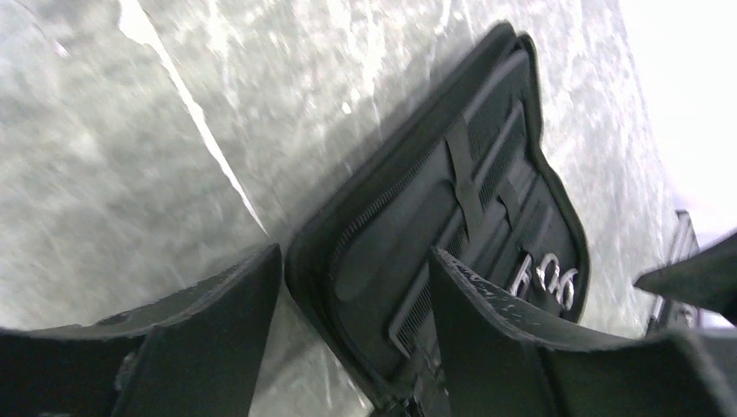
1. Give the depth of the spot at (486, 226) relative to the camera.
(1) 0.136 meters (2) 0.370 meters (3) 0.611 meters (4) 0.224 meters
4
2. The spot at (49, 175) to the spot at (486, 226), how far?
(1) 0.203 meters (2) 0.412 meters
1
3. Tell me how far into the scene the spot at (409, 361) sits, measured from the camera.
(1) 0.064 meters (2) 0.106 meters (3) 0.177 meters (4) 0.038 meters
3
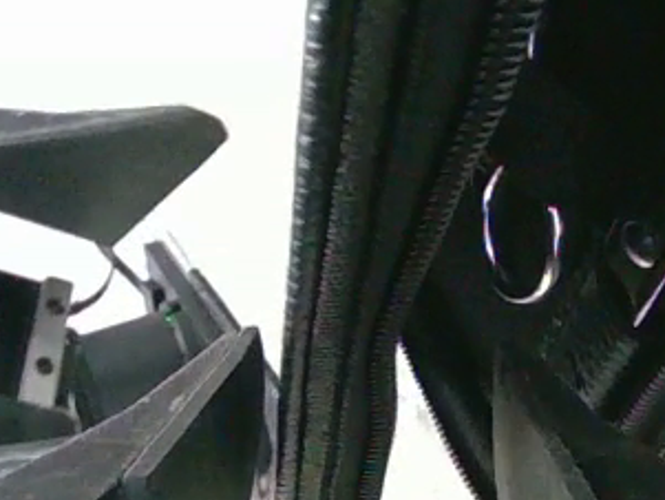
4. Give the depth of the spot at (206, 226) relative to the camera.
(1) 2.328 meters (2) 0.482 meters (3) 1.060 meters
2
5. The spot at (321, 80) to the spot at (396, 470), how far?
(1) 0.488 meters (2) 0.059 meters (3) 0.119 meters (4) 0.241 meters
4
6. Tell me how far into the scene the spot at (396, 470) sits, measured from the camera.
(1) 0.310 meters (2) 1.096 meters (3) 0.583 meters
1
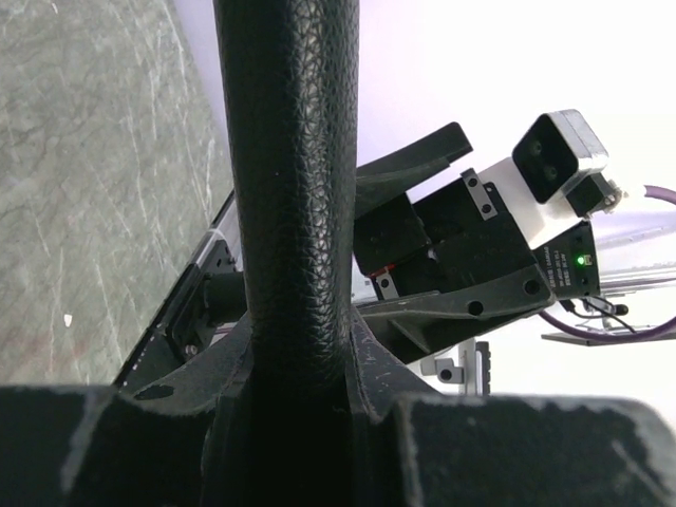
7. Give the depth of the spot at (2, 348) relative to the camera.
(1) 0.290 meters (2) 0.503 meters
1
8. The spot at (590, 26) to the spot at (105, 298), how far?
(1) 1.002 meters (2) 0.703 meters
2
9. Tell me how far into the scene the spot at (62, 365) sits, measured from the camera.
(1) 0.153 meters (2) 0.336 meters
2
